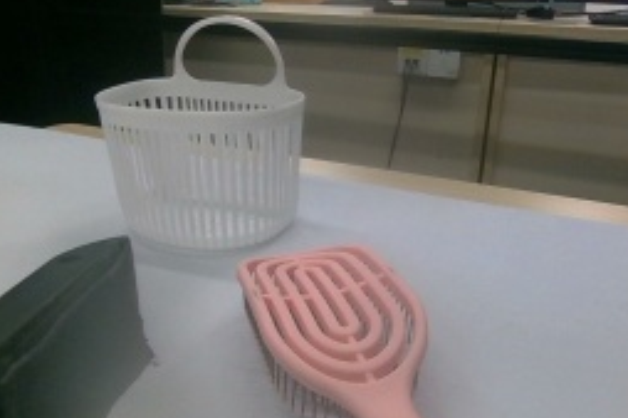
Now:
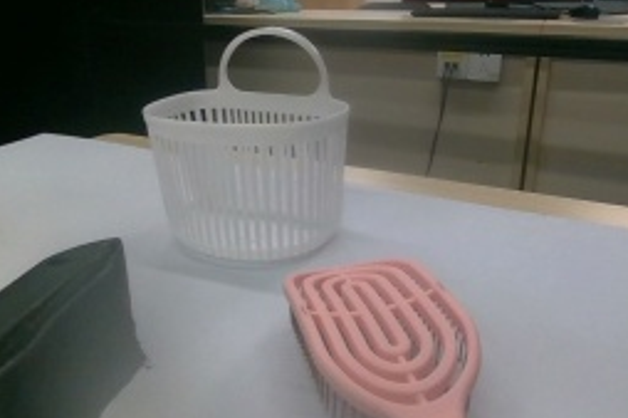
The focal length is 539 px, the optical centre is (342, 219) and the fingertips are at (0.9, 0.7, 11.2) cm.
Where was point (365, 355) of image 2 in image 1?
[316, 336]
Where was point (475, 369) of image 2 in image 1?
[423, 349]
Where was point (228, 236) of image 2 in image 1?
[183, 224]
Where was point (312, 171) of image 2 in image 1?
[269, 160]
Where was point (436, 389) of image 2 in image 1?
[384, 368]
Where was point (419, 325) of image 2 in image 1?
[369, 308]
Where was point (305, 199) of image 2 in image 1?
[261, 188]
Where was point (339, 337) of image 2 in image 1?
[291, 320]
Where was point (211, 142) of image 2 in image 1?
[167, 129]
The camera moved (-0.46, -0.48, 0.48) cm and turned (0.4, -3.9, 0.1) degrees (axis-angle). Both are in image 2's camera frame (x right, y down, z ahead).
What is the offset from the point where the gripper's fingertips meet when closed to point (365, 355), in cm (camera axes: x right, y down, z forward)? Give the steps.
Match in image 1: (316, 336)
Lens distortion: small
With the camera's turn undone = (316, 336) rotated by (-0.4, 3.9, -0.1) degrees = (353, 340)
Shift in y = 340 − 355 = -15 px
Pixels from centre = 340 − 219 = 121 px
Depth = (focal length × move down − pixels from centre × move ahead) / shift = (539 × (-0.48) − 121 × 0.48) / (-15) = (-258.72 − 58.08) / (-15) = -316.8 / (-15) = 21.1 cm
Right of the camera = (x − centre x) × depth / focal length = (365 − 342) × 21.1 / 539 = 0.9 cm
Down from the camera = (y − centre y) × depth / focal length = (355 − 219) × 21.1 / 539 = 5.3 cm
From the fingertips = (right, down, depth) − fingertips = (0.9, 5.3, 21.1) − (0.9, 0.7, 11.2) = (0.0, 4.6, 9.9) cm
Between the fingers? no
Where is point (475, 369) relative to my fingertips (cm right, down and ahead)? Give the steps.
Match in image 1: (423, 349)
Lens distortion: small
With the camera's turn undone = (423, 349) rotated by (-0.4, 3.9, -0.1) degrees = (461, 354)
Shift in y = 354 − 369 = -15 px
Pixels from centre = 354 − 219 = 135 px
Depth = (focal length × move down − pixels from centre × move ahead) / shift = (539 × (-0.48) − 135 × 0.48) / (-15) = (-258.72 − 64.8) / (-15) = -323.52 / (-15) = 21.6 cm
Right of the camera = (x − centre x) × depth / focal length = (475 − 342) × 21.6 / 539 = 5.3 cm
Down from the camera = (y − centre y) × depth / focal length = (369 − 219) × 21.6 / 539 = 6.0 cm
From the fingertips = (right, down, depth) − fingertips = (5.3, 6.0, 21.6) − (0.9, 0.7, 11.2) = (4.4, 5.3, 10.4) cm
Between the fingers? no
